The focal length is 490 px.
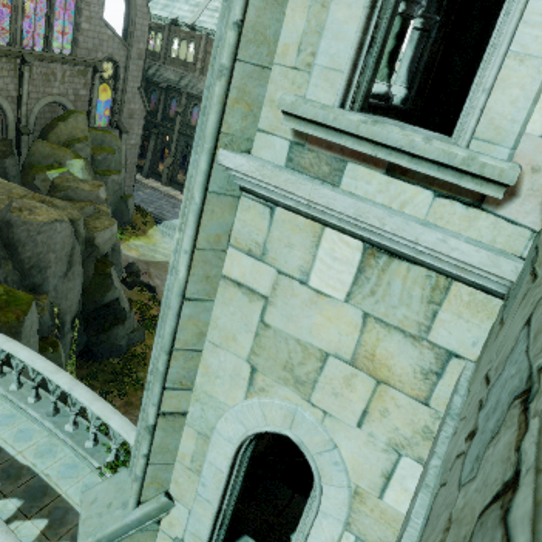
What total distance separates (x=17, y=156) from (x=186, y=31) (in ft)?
72.0

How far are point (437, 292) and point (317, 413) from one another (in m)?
1.37

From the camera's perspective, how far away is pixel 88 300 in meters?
22.5

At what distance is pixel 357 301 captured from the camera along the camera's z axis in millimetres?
3464

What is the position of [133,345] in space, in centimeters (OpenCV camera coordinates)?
(-708, 374, 2544)

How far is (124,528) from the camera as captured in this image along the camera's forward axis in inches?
192

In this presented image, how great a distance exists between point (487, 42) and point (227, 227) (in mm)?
5883

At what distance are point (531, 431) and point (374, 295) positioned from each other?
2606mm

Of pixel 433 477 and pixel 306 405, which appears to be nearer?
pixel 433 477

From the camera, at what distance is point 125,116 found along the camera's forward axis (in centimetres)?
3953

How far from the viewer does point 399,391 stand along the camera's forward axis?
11.4 feet

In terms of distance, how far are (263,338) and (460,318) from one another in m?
1.50

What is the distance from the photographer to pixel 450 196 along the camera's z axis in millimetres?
2997

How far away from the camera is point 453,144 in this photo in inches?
112

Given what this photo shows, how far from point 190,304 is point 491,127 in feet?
8.28

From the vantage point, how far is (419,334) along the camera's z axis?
130 inches

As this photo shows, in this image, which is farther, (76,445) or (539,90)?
(76,445)

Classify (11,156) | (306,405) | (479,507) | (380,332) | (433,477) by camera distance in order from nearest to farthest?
(479,507)
(433,477)
(380,332)
(306,405)
(11,156)

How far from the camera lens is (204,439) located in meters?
4.53

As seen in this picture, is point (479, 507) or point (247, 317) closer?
point (479, 507)

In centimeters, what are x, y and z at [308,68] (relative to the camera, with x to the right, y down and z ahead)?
(24, -134, 322)

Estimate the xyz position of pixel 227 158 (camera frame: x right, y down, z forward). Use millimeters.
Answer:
(-311, -810, 3482)

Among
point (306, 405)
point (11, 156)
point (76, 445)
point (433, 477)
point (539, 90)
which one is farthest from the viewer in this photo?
point (11, 156)
